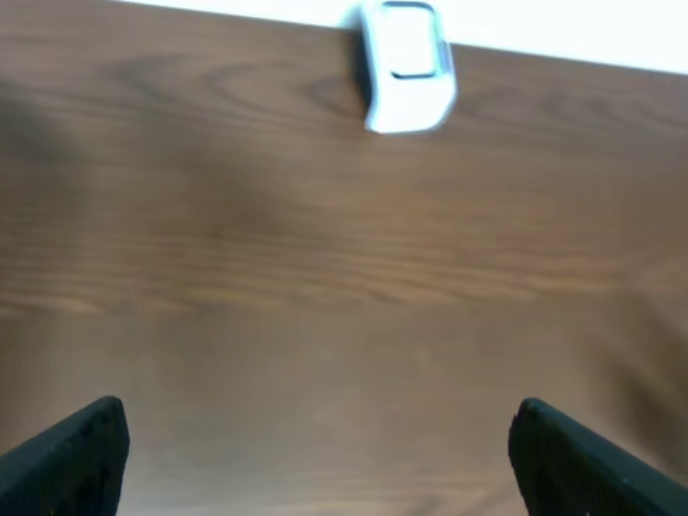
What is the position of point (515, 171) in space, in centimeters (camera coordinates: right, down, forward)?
(20.9, -10.7, 58.5)

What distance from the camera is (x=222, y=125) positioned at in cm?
47.9

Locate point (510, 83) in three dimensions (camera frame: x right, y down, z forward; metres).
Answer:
(0.224, -0.235, 0.640)

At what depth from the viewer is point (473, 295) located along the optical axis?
0.501 meters

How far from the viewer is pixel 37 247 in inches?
15.03

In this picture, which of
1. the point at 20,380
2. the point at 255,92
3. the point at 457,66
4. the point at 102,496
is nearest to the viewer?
the point at 102,496

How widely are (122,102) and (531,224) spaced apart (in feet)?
1.541

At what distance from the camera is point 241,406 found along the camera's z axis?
391mm

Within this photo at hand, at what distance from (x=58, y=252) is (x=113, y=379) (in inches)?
4.75

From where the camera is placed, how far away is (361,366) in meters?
0.436

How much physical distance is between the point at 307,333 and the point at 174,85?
0.293 meters

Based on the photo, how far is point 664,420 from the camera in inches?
20.55

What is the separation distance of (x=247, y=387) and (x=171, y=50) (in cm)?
36.4

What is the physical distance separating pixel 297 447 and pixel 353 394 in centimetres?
6.8

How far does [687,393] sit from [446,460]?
1.042ft

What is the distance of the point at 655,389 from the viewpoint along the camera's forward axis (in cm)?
53.3

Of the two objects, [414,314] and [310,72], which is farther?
[310,72]

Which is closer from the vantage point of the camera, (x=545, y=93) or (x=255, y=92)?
(x=255, y=92)

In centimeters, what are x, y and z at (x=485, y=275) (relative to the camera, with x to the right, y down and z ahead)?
(15.2, 1.9, 51.5)

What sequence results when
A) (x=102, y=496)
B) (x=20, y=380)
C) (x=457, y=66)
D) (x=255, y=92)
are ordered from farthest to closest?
1. (x=457, y=66)
2. (x=255, y=92)
3. (x=20, y=380)
4. (x=102, y=496)

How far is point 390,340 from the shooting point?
45.4 centimetres

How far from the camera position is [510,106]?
624mm

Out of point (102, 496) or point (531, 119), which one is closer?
point (102, 496)
